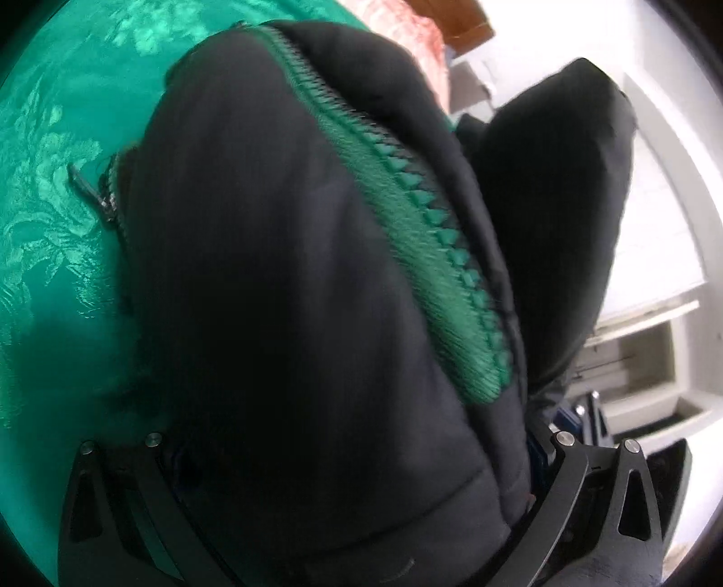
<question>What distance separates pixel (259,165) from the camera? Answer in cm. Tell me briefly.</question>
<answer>The camera sees pixel (259,165) at a depth of 6.0 cm.</answer>
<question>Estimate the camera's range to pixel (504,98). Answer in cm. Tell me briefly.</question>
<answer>Pixel (504,98) appears at a camera distance of 187.2 cm.</answer>
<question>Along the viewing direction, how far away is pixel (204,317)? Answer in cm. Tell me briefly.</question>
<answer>The estimated depth of pixel (204,317) from the camera is 6.3 cm.</answer>
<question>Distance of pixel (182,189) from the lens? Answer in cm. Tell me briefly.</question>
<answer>Pixel (182,189) sits 6.1 cm from the camera.</answer>
